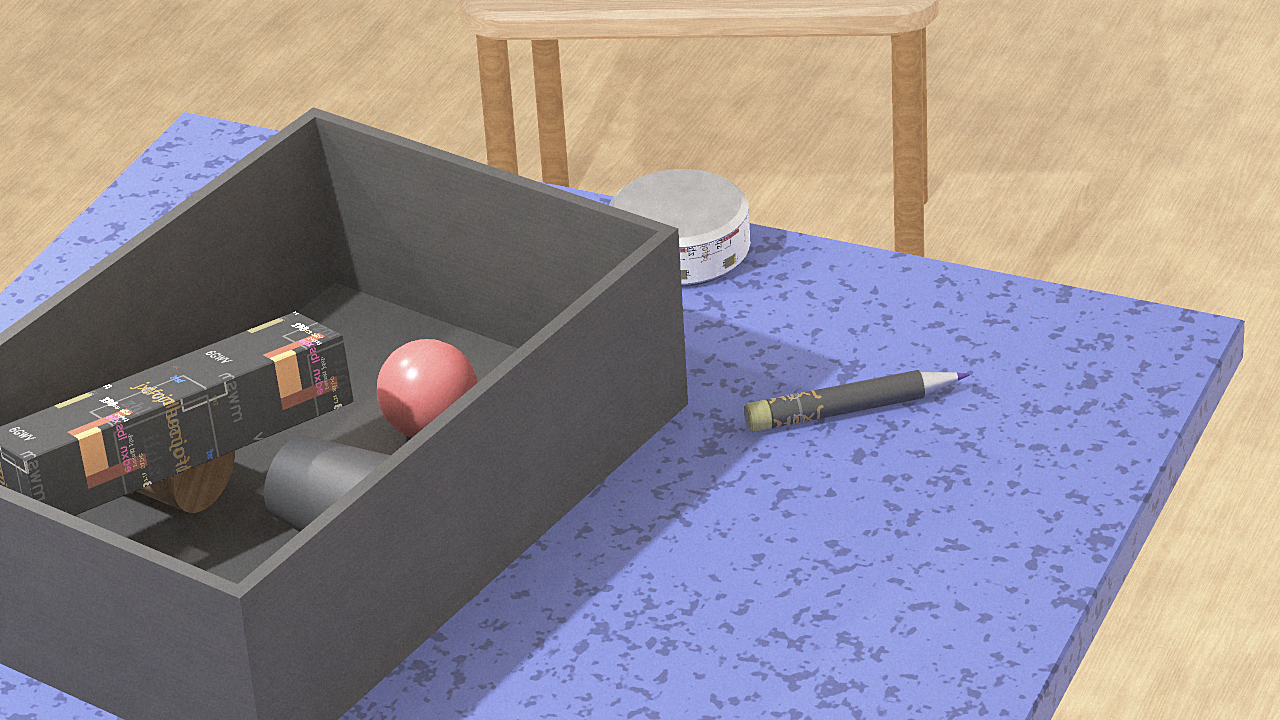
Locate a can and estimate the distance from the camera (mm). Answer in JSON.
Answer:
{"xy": [697, 218], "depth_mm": 2222}

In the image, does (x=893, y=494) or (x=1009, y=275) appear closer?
(x=893, y=494)

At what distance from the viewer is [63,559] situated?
1882mm

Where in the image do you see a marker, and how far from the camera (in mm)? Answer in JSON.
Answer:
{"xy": [845, 398], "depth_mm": 2101}

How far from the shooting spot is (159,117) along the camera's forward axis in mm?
4156

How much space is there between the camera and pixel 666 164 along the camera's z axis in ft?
13.18

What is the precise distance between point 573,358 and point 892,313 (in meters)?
0.26

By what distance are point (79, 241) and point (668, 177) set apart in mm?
369

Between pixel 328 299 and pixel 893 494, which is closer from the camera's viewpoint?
pixel 893 494

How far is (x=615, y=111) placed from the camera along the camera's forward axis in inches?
161.97

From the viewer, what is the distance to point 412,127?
410.9 centimetres

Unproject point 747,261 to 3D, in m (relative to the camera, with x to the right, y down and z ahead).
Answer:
(0.065, -0.059, 2.245)

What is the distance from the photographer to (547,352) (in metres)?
1.98

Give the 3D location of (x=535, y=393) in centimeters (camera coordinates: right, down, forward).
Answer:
(-5.6, 1.8, 198.4)

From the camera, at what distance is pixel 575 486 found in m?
2.05

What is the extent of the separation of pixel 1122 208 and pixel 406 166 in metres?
1.86

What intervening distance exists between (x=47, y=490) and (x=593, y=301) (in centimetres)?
30.8

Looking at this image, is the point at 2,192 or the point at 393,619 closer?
the point at 393,619

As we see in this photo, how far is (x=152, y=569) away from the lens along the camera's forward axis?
1841 mm
